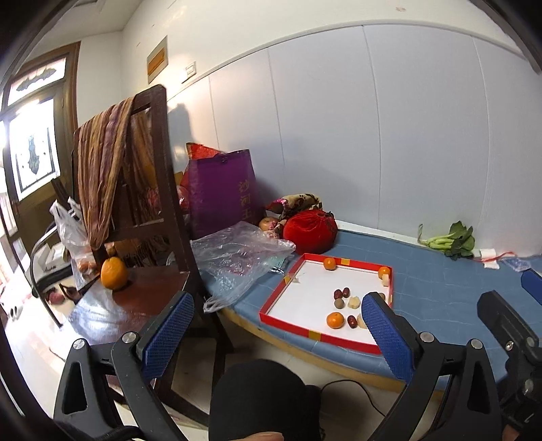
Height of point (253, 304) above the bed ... 0.0 inches
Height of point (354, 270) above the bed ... 0.0 inches
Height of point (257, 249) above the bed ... 2.0 inches
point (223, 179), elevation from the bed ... 9.4 inches
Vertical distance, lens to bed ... 14.9 inches
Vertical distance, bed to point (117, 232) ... 8.0 inches
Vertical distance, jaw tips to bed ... 11.2 inches
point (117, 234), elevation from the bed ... 7.8 inches
